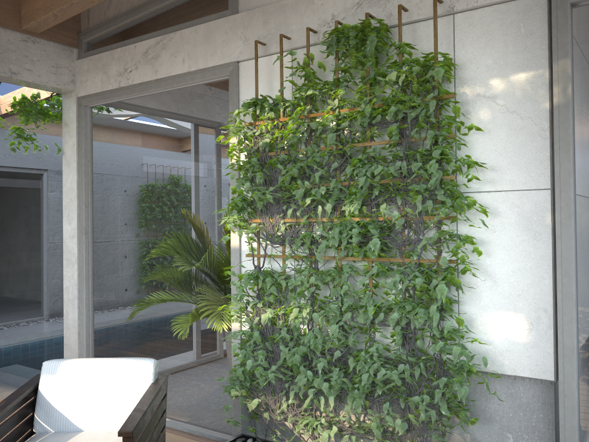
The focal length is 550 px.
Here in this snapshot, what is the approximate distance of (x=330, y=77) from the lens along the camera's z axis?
3.42 meters

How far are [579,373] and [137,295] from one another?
126 inches

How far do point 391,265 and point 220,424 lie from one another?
1860 mm

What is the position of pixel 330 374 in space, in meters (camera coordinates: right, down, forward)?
(0.21, 0.90, 3.25)

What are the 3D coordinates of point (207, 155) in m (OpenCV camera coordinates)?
(-0.63, -0.48, 4.03)

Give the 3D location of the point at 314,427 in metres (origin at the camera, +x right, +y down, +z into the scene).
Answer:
(0.12, 1.20, 3.23)

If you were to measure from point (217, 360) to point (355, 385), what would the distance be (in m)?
1.25

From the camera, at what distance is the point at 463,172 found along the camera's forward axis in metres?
2.95

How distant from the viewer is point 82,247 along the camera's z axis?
189 inches

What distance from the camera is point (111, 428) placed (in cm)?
306

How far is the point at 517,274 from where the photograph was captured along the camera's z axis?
9.20 feet

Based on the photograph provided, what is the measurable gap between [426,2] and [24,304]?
820 centimetres

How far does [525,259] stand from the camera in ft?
9.13

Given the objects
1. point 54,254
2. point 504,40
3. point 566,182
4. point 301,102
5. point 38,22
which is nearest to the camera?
point 566,182

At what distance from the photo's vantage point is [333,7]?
3360 mm

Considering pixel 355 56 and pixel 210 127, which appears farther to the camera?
pixel 210 127

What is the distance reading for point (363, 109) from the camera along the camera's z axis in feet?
10.2

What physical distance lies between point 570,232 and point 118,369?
8.23ft

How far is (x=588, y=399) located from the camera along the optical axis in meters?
2.65

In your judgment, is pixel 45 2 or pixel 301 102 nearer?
pixel 301 102

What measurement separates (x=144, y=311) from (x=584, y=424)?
3.14 metres

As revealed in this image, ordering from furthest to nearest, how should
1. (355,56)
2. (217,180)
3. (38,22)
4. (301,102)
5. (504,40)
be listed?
1. (38,22)
2. (217,180)
3. (301,102)
4. (355,56)
5. (504,40)

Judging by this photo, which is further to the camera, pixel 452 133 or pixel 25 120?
pixel 25 120
